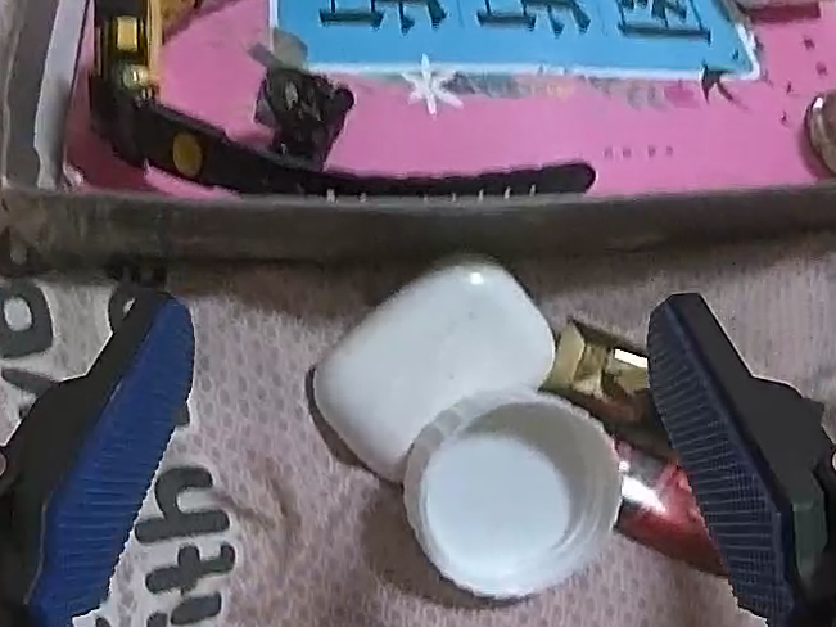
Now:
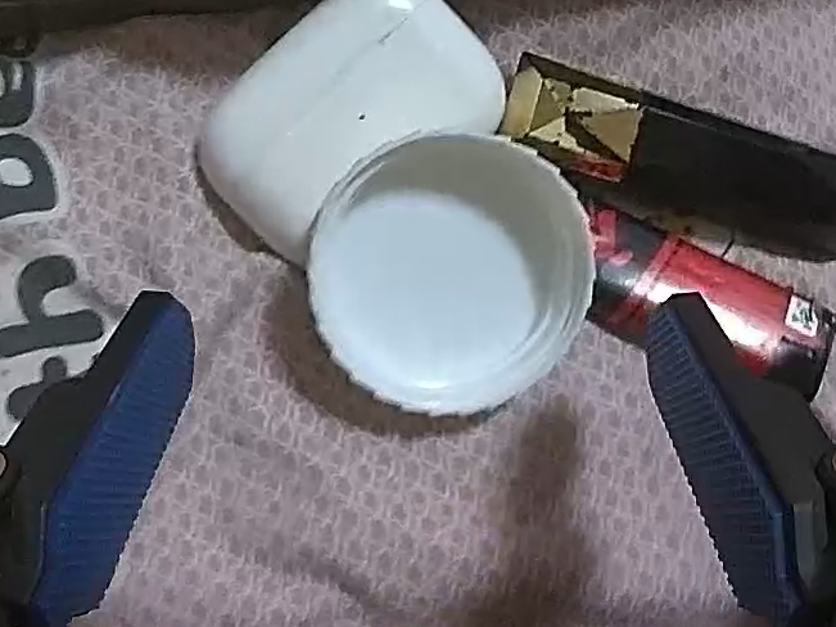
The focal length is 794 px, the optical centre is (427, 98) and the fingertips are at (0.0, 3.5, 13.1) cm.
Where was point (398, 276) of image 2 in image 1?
[473, 495]
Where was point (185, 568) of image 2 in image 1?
out of view
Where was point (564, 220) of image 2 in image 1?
[600, 459]
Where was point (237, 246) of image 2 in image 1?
[338, 462]
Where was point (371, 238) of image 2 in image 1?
[455, 469]
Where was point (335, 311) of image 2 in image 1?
[422, 519]
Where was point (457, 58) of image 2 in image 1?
[523, 329]
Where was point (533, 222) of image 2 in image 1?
[575, 459]
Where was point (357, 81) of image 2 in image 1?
[448, 349]
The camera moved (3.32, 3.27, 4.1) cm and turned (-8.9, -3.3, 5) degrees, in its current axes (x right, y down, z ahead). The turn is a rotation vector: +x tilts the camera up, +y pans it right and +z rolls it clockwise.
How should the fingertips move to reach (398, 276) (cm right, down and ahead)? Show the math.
In image 1: (473, 495)
Lens distortion: large, but it has little effect on this depth
With the camera's turn undone = (473, 495) rotated by (8.9, 3.3, -5) degrees = (542, 346)
Parallax in x = 542 − 398 = 144 px
Pixels from centre = 542 − 427 = 115 px
Depth = (focal length × move right − pixels from centre × move ahead) ÷ parallax = (794 × 3.32 − 115 × 4.1) ÷ 144 = (2636.08 − 471.5) ÷ 144 = 2164.58 ÷ 144 = 15.0 cm
Right of the camera = (x − centre x) × depth ÷ focal length = (398 − 427) × 15.0 ÷ 794 = -0.5 cm
Down from the camera = (y − centre y) × depth ÷ focal length = (276 − 98) × 15.0 ÷ 794 = 3.4 cm
Offset = (right, down, depth) − fingertips = (-0.5, 3.4, 15.0) − (0.0, 3.5, 13.1) = (-0.5, -0.1, 1.9) cm
Between the fingers? no
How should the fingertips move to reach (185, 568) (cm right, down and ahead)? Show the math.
In image 1: out of view, so can't triangulate
Depth ≈ 11.9 cm
Right of the camera ≈ -4.3 cm
Down from the camera ≈ 8.4 cm
Offset = (right, down, depth) − fingertips = (-4.3, 8.4, 11.9) − (0.0, 3.5, 13.1) = (-4.3, 4.9, -1.2) cm
Between the fingers? no
